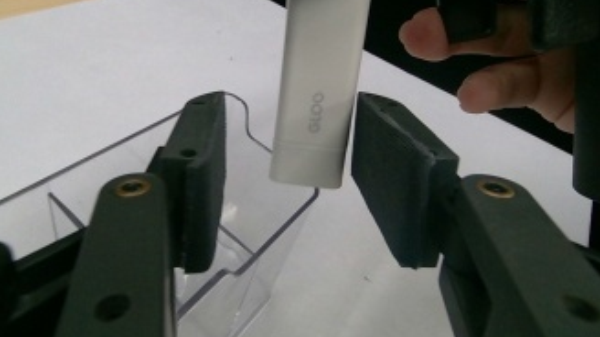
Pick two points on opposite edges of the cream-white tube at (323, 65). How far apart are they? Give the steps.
True size ≈ 1.8 cm
Opposite edges: (285, 60), (357, 71)
Size in pixels = √((357 − 285)² + (71 − 60)²) = 73 px
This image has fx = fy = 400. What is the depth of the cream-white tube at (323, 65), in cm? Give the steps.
Distance = focal length × true size / size in pixels = 400 × 1.8 / 73 = 9.9 cm
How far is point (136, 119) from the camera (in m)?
0.30
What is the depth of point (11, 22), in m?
0.35
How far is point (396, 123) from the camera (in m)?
0.09
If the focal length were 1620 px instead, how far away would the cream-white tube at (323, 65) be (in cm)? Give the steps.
Distance = focal length × true size / size in pixels = 1620 × 1.8 / 73 = 39.9 cm
